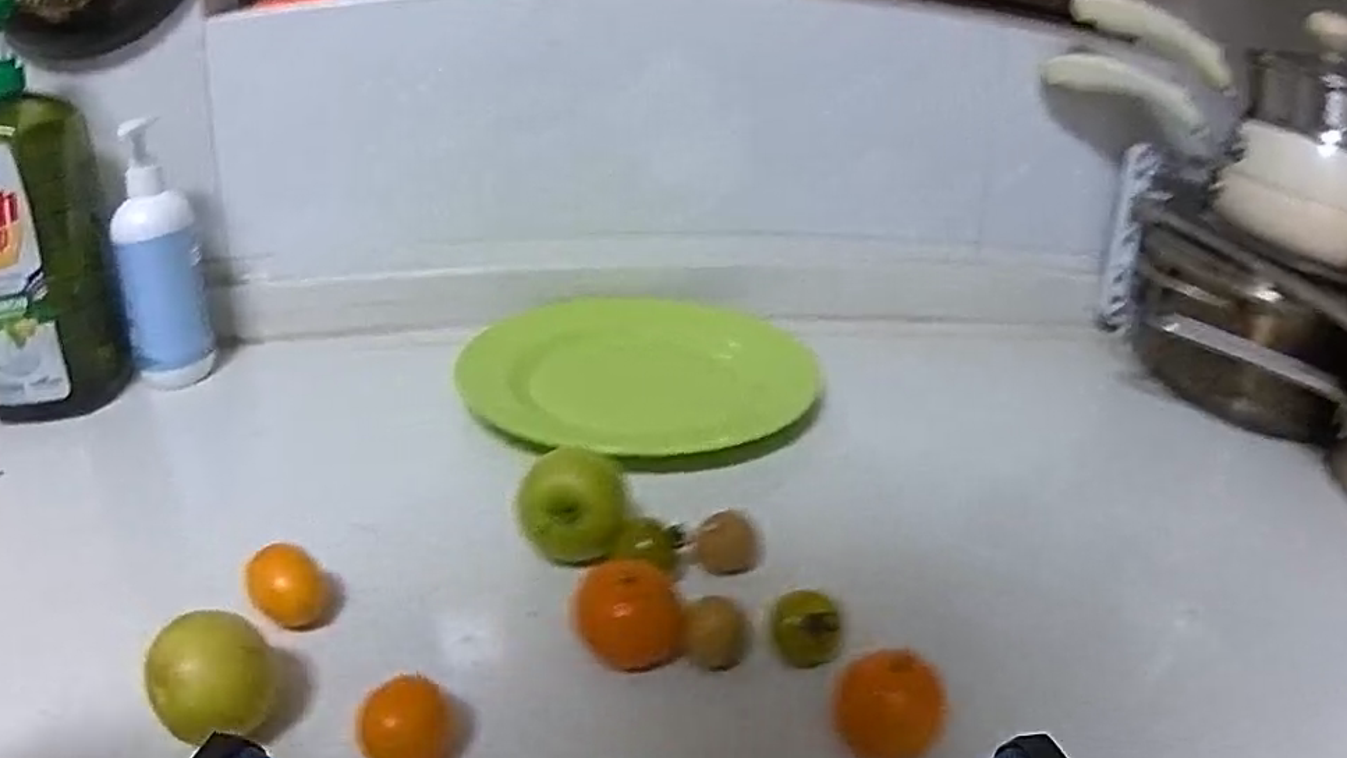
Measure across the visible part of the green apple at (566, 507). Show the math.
Real size ≈ 4.9 cm
Edge pixels: (519, 522), (628, 489)
Size in the image = √((628 − 519)² + (522 − 489)²) = 114 px
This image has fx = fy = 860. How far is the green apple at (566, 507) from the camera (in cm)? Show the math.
Distance from the camera = focal length × real size / size in the image = 860 × 4.9 / 114 = 37.0 cm
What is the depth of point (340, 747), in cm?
28.9
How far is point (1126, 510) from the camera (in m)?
0.43
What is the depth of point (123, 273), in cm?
49.2
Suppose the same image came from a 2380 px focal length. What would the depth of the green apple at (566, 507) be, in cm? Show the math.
Distance from the camera = focal length × real size / size in the image = 2380 × 4.9 / 114 = 102.3 cm
